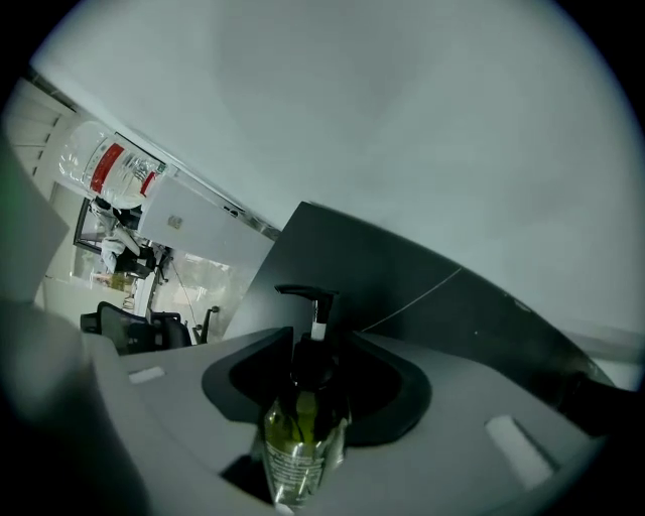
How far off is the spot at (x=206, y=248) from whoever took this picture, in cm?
~75.6cm
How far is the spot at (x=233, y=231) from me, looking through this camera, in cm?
~85.0cm
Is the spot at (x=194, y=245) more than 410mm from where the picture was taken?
Yes
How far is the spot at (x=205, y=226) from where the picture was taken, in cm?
~69.5cm
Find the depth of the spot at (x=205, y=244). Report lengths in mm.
~741mm
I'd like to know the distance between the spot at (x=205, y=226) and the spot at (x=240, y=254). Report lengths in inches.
~12.8in
